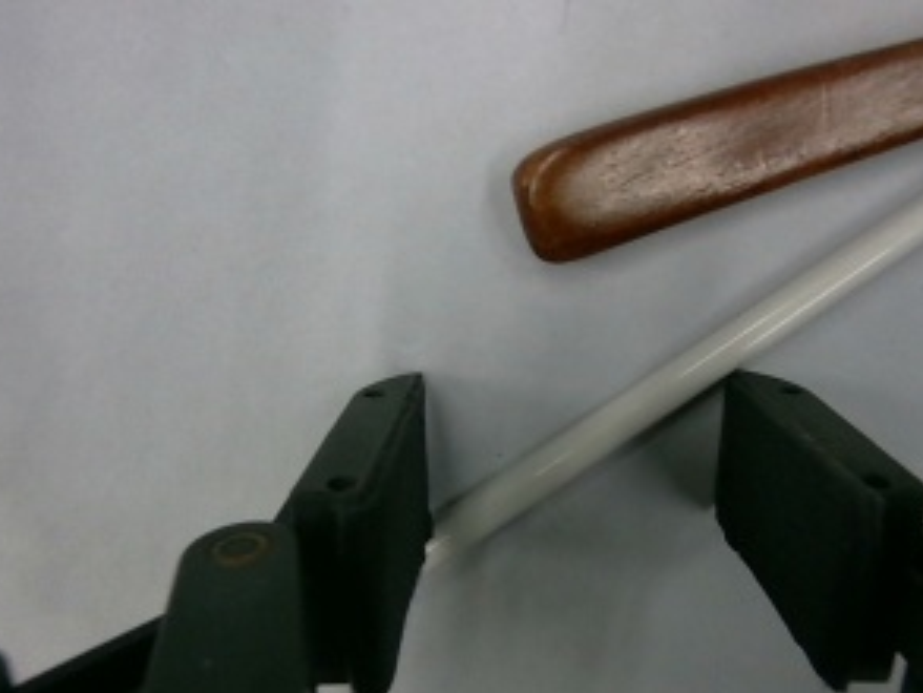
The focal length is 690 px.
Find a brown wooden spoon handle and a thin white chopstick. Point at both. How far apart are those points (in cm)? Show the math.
Brown wooden spoon handle: pixel (704, 152), depth ≈ 9.4 cm
Thin white chopstick: pixel (508, 496), depth ≈ 10.8 cm
Gap across the image ≈ 5.7 cm
Depth gap = 10.8 - 9.4 = 1.4 cm
Distance = sqrt(gap across the image^2 + depth gap^2) = sqrt(5.7^2 + 1.4^2) = 5.9 cm
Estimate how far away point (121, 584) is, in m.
0.112
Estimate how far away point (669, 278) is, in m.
0.100
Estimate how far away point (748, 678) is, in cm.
11.5
